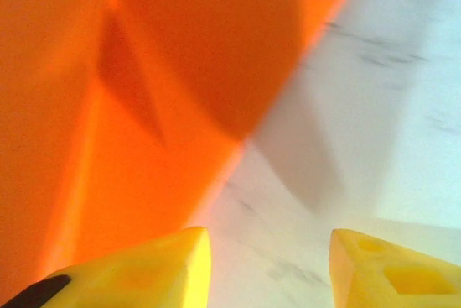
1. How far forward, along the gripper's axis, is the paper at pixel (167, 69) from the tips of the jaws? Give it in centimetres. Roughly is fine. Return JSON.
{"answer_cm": 5}
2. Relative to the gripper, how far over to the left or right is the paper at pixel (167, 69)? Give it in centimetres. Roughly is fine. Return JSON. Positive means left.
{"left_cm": 4}
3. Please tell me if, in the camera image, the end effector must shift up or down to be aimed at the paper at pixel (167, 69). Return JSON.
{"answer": "up"}
